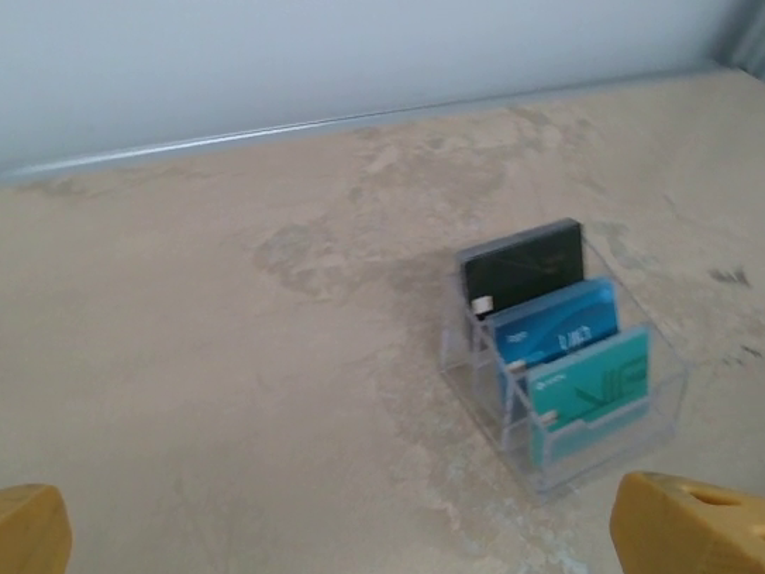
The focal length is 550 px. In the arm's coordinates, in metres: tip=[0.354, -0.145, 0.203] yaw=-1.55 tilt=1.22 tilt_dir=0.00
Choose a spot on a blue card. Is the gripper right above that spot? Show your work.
Blue card: pixel (562, 336)
Going straight down, the gripper lands: below the image
Error right in the image ≈ 0.137 m
Error up in the image ≈ 0.158 m
Image right, in the arm's axes = (cos(yaw), sin(yaw)) = (cos(-1.55), sin(-1.55)) = (0.021, -1.000)
Image up, in the arm's axes = (-sin(yaw), cos(yaw)) = (1.000, 0.021)
Move = error right * image right + error up * image up = 0.137 * (0.021, -1.000) + 0.158 * (1.000, 0.021) = (0.161, -0.134) m
Target = tip + move = (0.354, -0.145) + (0.161, -0.134) = (0.515, -0.279) m
Distance to move = sqrt(0.161^2 + (-0.134)^2) = 0.209 m
Lined up (within 0.02 m)? 0.209 >= 0.02, so no
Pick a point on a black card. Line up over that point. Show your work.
Black card: pixel (526, 271)
Going straight down, the gripper lands: below the image
Error right in the image ≈ 0.119 m
Error up in the image ≈ 0.192 m
Image right, in the arm's axes = (cos(yaw), sin(yaw)) = (cos(-1.55), sin(-1.55)) = (0.021, -1.000)
Image up, in the arm's axes = (-sin(yaw), cos(yaw)) = (1.000, 0.021)
Move = error right * image right + error up * image up = 0.119 * (0.021, -1.000) + 0.192 * (1.000, 0.021) = (0.194, -0.115) m
Target = tip + move = (0.354, -0.145) + (0.194, -0.115) = (0.548, -0.260) m
Distance to move = sqrt(0.194^2 + (-0.115)^2) = 0.226 m
Lined up before moving (within 0.02 m)? 0.226 >= 0.02, so no
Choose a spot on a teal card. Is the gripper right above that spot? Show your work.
Teal card: pixel (589, 398)
Going straight down, the gripper lands: below the image
Error right in the image ≈ 0.150 m
Error up in the image ≈ 0.128 m
Image right, in the arm's axes = (cos(yaw), sin(yaw)) = (cos(-1.55), sin(-1.55)) = (0.021, -1.000)
Image up, in the arm's axes = (-sin(yaw), cos(yaw)) = (1.000, 0.021)
Move = error right * image right + error up * image up = 0.150 * (0.021, -1.000) + 0.128 * (1.000, 0.021) = (0.131, -0.147) m
Target = tip + move = (0.354, -0.145) + (0.131, -0.147) = (0.485, -0.292) m
Distance to move = sqrt(0.131^2 + (-0.147)^2) = 0.197 m
Lined up (within 0.02 m)? 0.197 >= 0.02, so no
